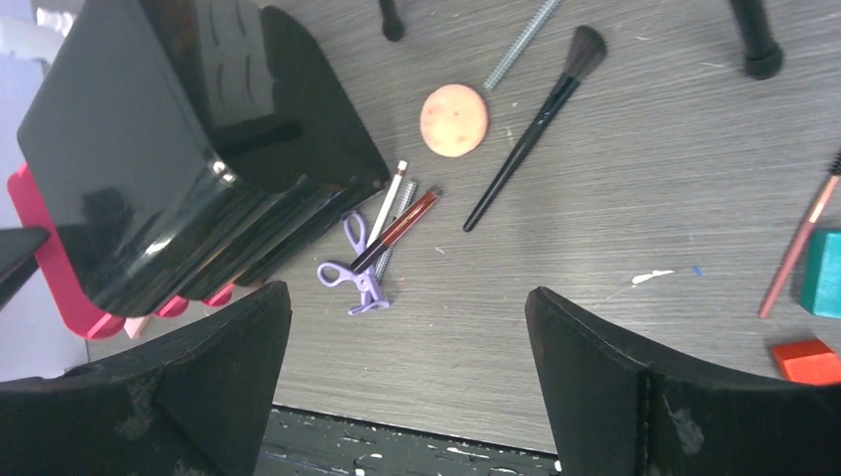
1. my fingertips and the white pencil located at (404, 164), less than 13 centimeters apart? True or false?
False.
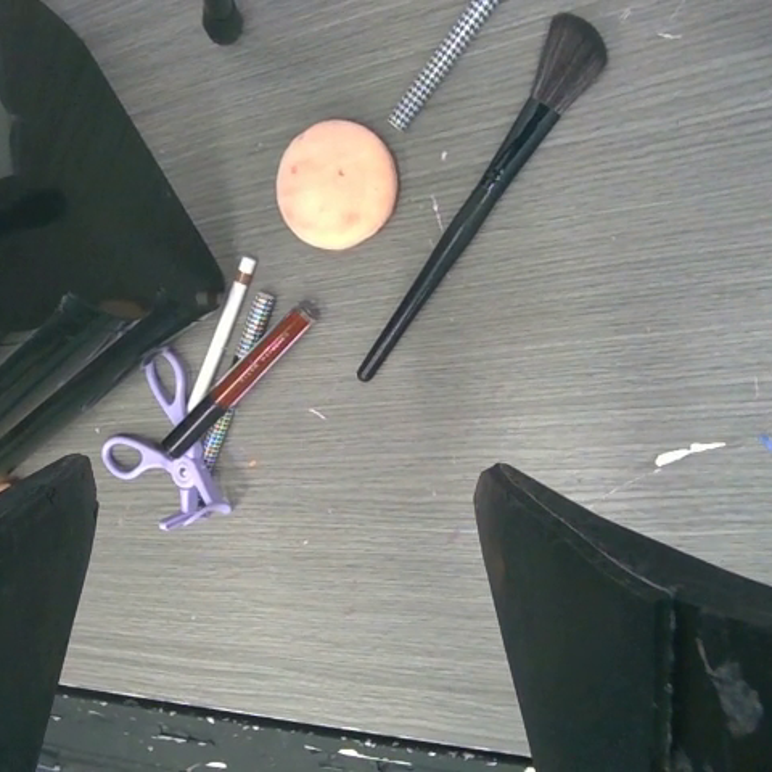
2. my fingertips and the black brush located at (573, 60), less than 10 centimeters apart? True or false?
False.
